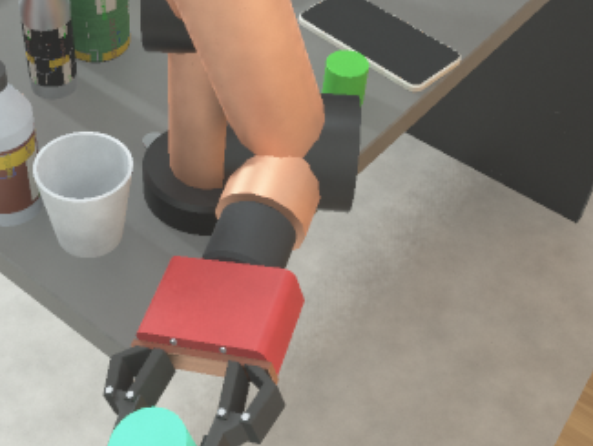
Query: At what distance from the camera does the surface at (163, 368) appear? Use a full sentence.
Result: The camera's distance to the surface at (163, 368) comes out to 24.5 inches.
Query: Looking at this photo, what's the depth of the cylinder near (345, 74)? Use a full sentence.
Result: The cylinder near (345, 74) appears at a camera distance of 36.0 inches.
Query: Of the two, the surface at (351, 156) and the surface at (389, 105), which is closest to the camera? Use a full sentence.
Result: In this photo, of the surface at (351, 156) and the surface at (389, 105), the one closer to the camera is the surface at (351, 156).
Query: From the camera, how far is the surface at (55, 108)? Use a full sentence.
Result: The camera is separated from the surface at (55, 108) by 36.1 inches.
Query: The surface at (48, 77) — depth? Use a full sentence.
Result: The range from the camera to the surface at (48, 77) is 35.7 inches.
Query: How far does the camera sit from the surface at (83, 13)? Use a full sentence.
Result: Looking through the camera, the surface at (83, 13) is about 36.2 inches away.
Query: Determine whether the surface at (365, 35) is positioned at a distance of less than 70 inches from the camera. (Y/N)
Result: Y
Query: what is distance between the cylinder near (345, 74) and the surface at (389, 105)
Use a full sentence.
Result: The distance of the cylinder near (345, 74) from the surface at (389, 105) is about 2.5 inches.
